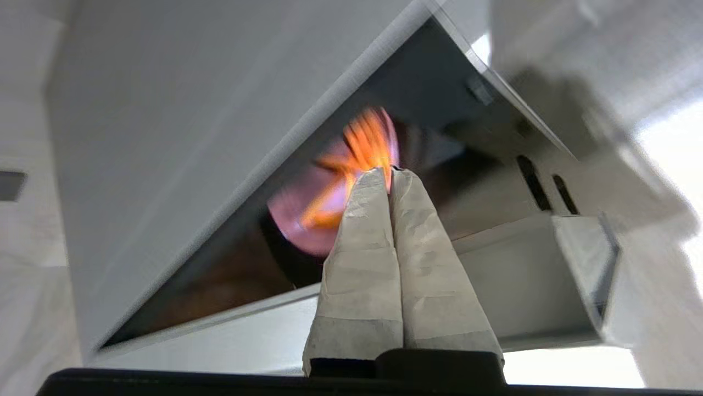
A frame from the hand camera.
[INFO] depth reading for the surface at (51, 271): 95.3cm
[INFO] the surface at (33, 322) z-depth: 87.4cm
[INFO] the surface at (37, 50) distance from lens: 43.8cm
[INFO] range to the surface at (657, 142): 28.7cm
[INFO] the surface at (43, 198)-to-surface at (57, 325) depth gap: 21.1cm
